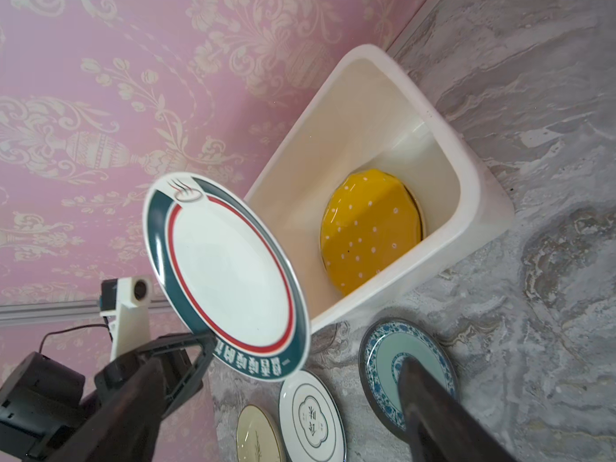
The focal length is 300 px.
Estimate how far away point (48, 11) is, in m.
0.355
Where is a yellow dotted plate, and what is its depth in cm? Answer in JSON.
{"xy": [372, 228], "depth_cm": 46.8}
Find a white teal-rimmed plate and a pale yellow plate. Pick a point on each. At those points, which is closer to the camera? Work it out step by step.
White teal-rimmed plate: at (227, 280), depth ≈ 26.4 cm
Pale yellow plate: at (257, 439), depth ≈ 69.4 cm
Comparison: 26.4 < 69.4
Closer: white teal-rimmed plate
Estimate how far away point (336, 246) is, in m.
0.529
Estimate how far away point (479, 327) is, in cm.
36.9
